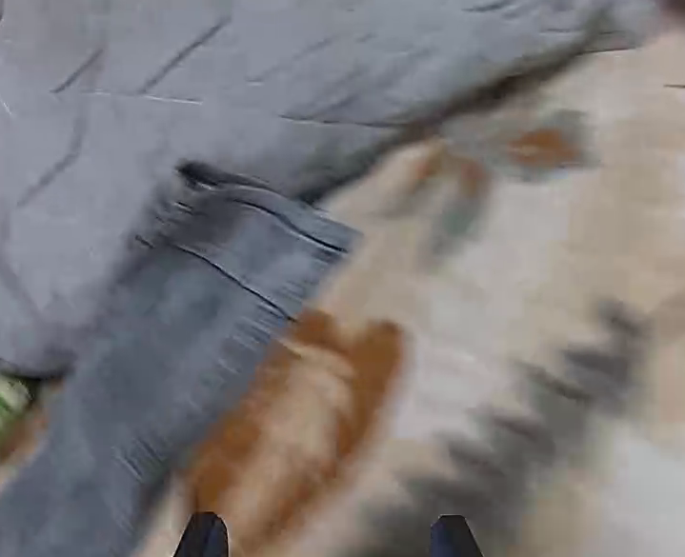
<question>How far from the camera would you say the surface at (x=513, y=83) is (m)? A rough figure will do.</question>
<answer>0.35 metres</answer>
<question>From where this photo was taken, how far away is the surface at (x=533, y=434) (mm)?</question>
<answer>216 millimetres</answer>
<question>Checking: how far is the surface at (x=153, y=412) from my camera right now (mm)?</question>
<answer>328 millimetres</answer>
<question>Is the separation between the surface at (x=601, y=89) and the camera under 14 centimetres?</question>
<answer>no</answer>
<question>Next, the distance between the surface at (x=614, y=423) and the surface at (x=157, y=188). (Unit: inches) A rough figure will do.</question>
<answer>12 inches</answer>
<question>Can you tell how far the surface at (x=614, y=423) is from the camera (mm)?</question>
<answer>198 millimetres</answer>
